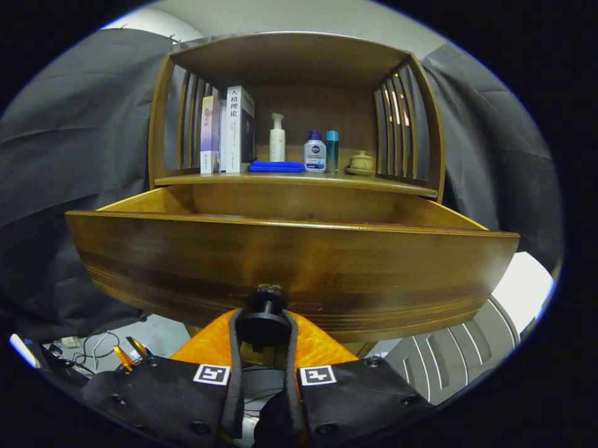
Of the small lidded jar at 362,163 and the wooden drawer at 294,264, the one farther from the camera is the small lidded jar.
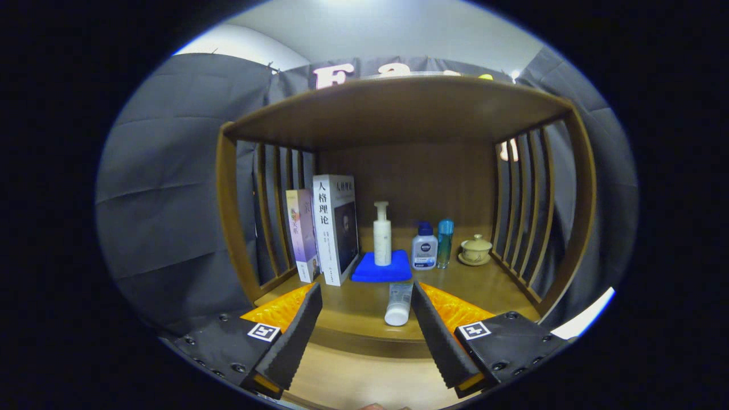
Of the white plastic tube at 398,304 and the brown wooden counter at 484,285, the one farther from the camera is the brown wooden counter.
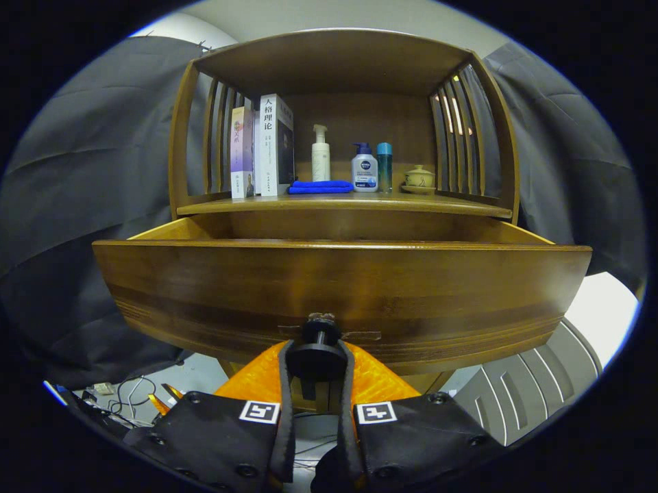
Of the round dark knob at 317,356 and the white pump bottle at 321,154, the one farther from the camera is the white pump bottle.
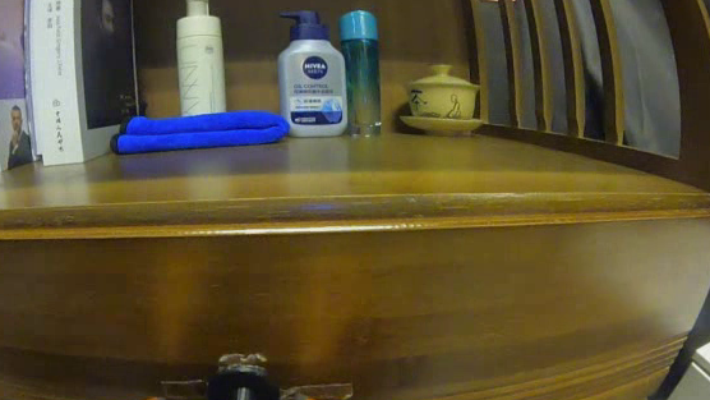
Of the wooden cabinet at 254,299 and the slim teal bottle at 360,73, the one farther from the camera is the slim teal bottle.
